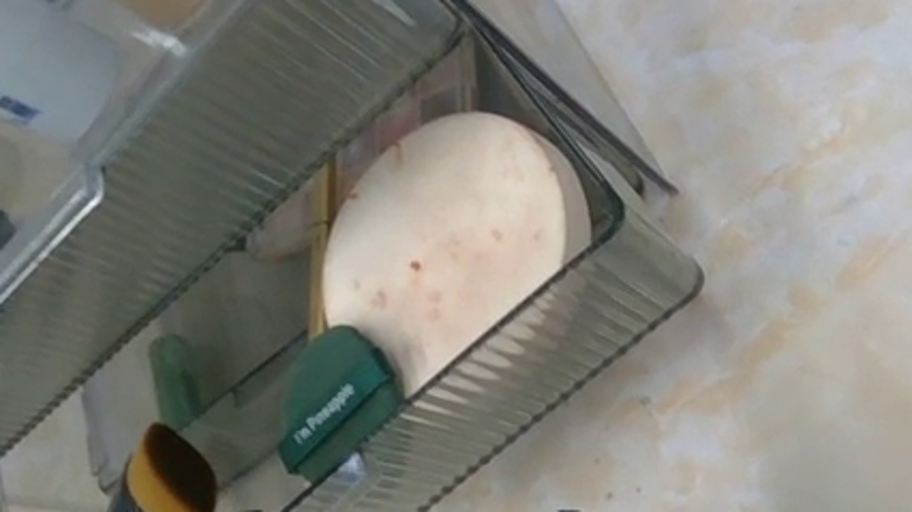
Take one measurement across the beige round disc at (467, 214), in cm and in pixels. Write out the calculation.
Real size ~ 8.4 cm
Endpoints: (339, 325), (550, 143)
Size in the image = sqrt((550 - 339)**2 + (325 - 143)**2) = 279 px
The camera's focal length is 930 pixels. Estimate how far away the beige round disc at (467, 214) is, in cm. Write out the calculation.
Depth = focal length * real size / size in the image = 930 * 8.4 / 279 = 28.0 cm
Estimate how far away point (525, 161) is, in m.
0.26
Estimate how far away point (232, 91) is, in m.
0.22
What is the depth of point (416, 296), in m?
0.27
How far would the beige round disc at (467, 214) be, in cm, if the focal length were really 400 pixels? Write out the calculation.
Depth = focal length * real size / size in the image = 400 * 8.4 / 279 = 12.0 cm
